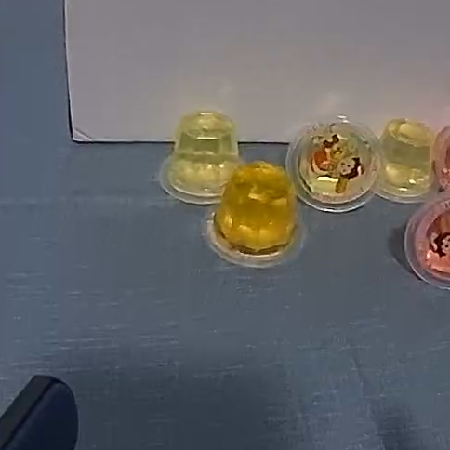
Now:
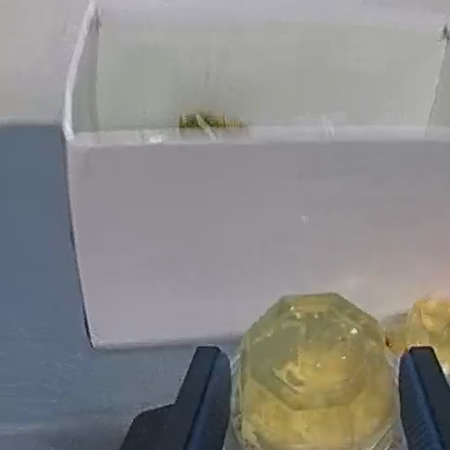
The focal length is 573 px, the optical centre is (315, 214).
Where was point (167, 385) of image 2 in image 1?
[140, 172]
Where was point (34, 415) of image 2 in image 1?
[10, 194]
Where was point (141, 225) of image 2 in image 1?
[130, 9]
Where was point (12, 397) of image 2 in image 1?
out of view
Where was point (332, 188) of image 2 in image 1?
out of view
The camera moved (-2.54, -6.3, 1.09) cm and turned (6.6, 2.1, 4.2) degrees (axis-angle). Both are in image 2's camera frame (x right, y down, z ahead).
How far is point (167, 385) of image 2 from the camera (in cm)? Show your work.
Same point in image 1: (140, 172)
Lens distortion: too large to triangulate
Depth by eye ≈ 26.0 cm
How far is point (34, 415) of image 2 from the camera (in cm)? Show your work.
Same point in image 1: (10, 194)
Lens distortion: too large to triangulate
Depth by eye ≈ 23.0 cm
